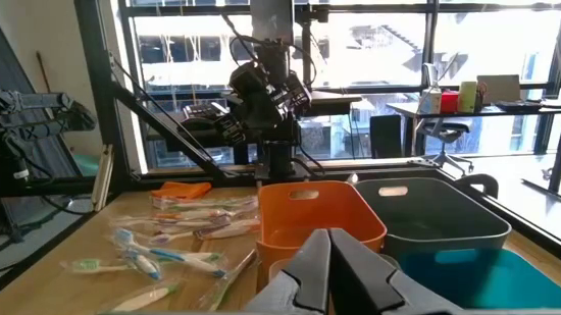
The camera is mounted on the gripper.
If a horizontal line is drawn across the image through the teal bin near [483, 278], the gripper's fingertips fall above it.
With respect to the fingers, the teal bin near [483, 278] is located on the right.
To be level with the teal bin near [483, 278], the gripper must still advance 0.20 m.
